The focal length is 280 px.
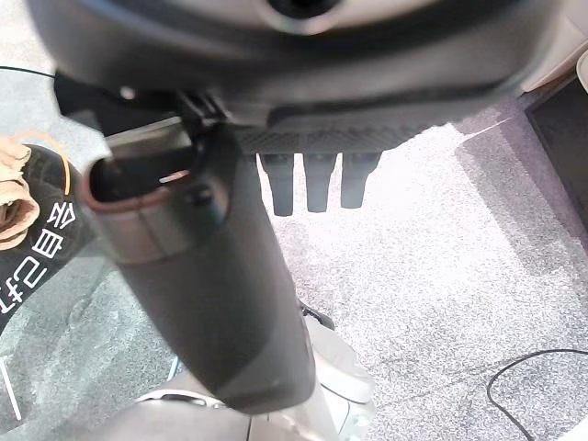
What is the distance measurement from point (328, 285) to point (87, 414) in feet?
1.763

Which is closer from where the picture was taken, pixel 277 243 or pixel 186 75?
pixel 186 75

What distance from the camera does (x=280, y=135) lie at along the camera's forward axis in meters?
0.066

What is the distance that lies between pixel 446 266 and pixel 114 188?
1.950ft

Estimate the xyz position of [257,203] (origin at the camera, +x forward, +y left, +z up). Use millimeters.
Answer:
(69, 9, 6)

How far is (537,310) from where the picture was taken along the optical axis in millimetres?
511

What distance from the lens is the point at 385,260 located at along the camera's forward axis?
54.7 cm

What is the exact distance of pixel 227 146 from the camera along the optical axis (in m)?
0.062

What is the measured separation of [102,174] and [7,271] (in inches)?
12.73

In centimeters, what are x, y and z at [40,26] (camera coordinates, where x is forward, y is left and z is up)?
(4.4, 4.1, 3.2)

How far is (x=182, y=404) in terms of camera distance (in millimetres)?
117

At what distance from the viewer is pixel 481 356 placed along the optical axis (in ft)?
1.634

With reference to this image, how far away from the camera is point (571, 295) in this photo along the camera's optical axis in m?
0.514

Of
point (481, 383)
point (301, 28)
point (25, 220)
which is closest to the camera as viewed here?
point (301, 28)

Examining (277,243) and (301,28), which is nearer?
(301,28)

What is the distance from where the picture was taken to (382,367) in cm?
50.2

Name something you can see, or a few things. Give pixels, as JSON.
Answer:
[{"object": "cloth", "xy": [14, 197]}]

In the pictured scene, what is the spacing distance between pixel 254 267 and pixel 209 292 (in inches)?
0.46
